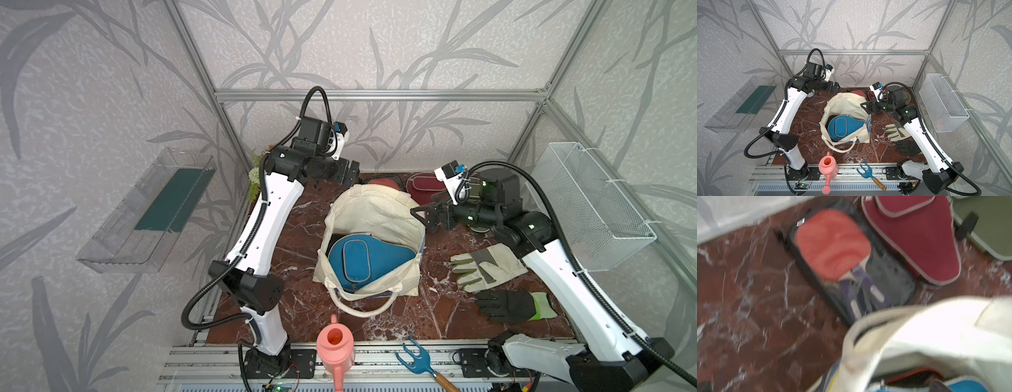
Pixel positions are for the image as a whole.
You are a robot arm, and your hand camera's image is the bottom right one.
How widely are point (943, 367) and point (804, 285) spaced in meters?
0.288

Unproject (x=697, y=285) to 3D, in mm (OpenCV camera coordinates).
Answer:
(-327, -16, 405)

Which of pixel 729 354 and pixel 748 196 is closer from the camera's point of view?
pixel 729 354

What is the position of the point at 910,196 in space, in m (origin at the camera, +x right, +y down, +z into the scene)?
(0.125, -0.212, 0.506)

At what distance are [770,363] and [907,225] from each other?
1.298 feet

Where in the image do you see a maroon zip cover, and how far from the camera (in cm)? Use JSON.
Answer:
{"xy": [917, 235], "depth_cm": 49.3}

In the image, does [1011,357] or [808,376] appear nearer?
[1011,357]

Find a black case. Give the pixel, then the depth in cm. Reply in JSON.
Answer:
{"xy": [890, 278], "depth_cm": 46.7}

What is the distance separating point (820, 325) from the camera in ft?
1.455

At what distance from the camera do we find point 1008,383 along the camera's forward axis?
1.144ft

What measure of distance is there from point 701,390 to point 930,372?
375mm

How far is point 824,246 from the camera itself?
456 mm

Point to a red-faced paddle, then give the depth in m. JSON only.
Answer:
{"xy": [830, 243], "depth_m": 0.463}

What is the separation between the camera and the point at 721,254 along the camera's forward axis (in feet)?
1.410

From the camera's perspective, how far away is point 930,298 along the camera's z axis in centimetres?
50.7

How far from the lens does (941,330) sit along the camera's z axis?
232 mm

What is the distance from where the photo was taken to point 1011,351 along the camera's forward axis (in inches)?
9.90

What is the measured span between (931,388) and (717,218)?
1.719ft

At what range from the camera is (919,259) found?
1.589ft

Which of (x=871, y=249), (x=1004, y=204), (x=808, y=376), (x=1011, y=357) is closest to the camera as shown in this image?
(x=1011, y=357)

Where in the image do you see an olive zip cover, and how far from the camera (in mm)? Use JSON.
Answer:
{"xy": [987, 212], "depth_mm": 569}
